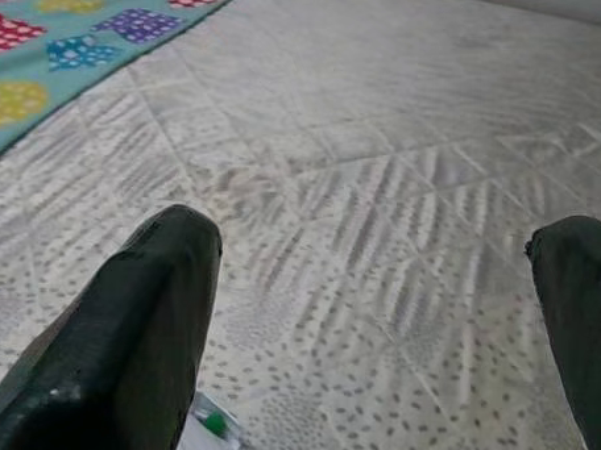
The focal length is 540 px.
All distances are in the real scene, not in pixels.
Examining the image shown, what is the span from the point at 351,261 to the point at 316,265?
41mm

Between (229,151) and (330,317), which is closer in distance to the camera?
(330,317)

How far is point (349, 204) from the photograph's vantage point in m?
0.689

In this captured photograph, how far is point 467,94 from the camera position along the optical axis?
0.944 metres

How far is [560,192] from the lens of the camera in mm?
749

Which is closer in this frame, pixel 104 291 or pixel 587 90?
pixel 104 291

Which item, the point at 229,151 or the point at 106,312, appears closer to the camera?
the point at 106,312

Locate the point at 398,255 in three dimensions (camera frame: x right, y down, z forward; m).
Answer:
(0.117, 0.037, 0.626)

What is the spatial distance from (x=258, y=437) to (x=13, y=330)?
0.842ft

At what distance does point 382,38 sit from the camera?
1095 millimetres

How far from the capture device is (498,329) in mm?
556

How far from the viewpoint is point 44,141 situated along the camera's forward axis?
745 mm

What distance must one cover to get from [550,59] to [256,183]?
0.764m

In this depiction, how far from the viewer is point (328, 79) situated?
941 millimetres

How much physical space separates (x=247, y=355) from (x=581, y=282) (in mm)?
459

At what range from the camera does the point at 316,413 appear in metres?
0.475

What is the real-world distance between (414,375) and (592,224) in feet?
1.472

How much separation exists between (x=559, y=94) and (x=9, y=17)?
1032mm

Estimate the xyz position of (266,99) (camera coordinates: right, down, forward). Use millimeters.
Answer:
(-53, -206, 874)

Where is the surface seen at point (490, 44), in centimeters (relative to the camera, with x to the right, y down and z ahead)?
(41.8, -39.7, 113.4)

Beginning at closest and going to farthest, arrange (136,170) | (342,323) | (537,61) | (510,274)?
1. (342,323)
2. (510,274)
3. (136,170)
4. (537,61)

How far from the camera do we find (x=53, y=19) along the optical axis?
3.318 feet

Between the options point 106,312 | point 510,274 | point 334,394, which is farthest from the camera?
point 510,274
